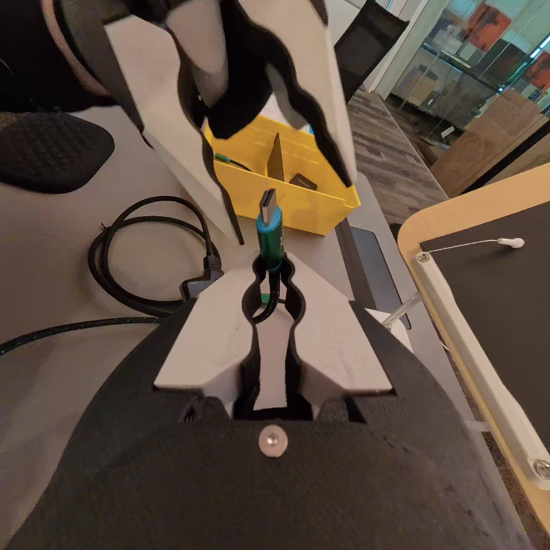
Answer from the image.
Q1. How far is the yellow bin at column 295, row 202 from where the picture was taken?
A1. Approx. 16.9 inches.

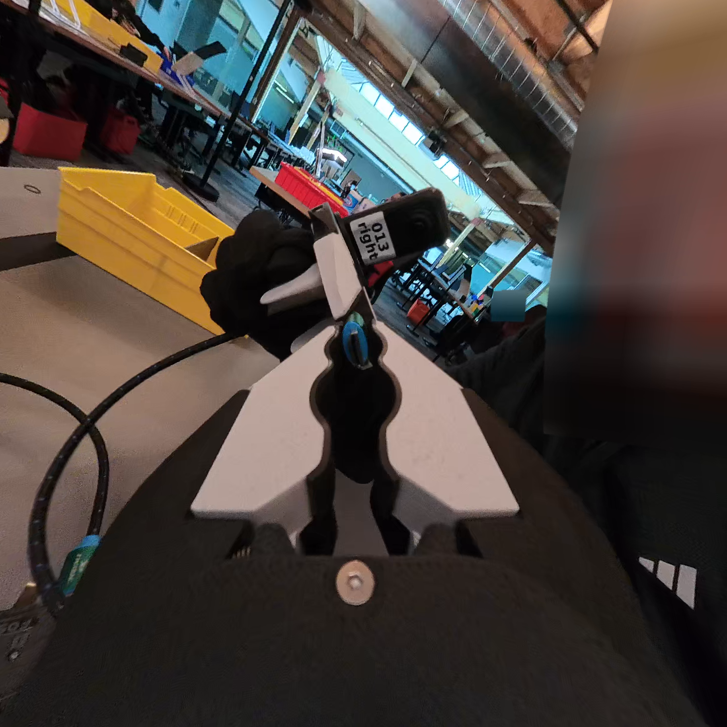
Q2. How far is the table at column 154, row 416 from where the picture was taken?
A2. Approx. 13.3 inches.

